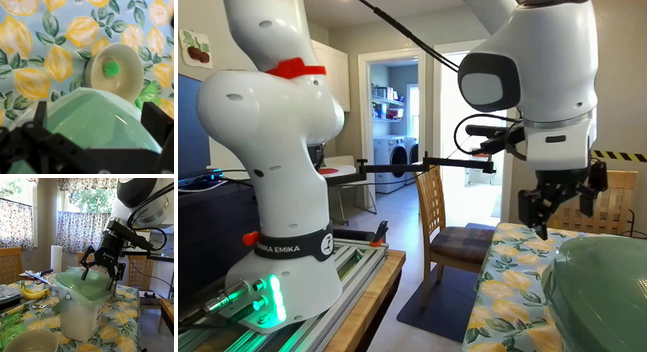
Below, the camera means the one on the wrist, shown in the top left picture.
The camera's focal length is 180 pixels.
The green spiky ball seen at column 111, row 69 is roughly 41 mm across.
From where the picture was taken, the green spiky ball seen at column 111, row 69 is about 433 mm away.
